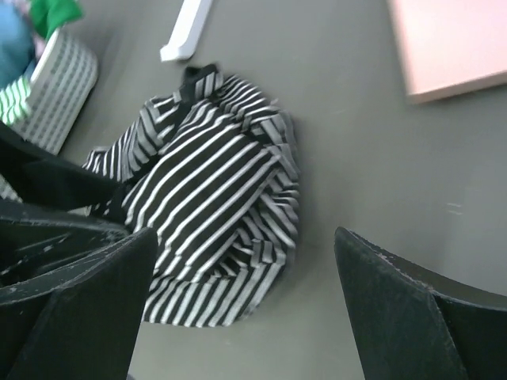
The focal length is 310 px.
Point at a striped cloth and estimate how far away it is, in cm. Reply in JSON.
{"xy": [217, 193], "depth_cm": 20.6}
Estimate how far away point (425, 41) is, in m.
0.202
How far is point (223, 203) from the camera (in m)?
0.204
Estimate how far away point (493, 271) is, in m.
0.185
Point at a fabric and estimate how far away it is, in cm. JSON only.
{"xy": [14, 108], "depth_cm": 39.1}
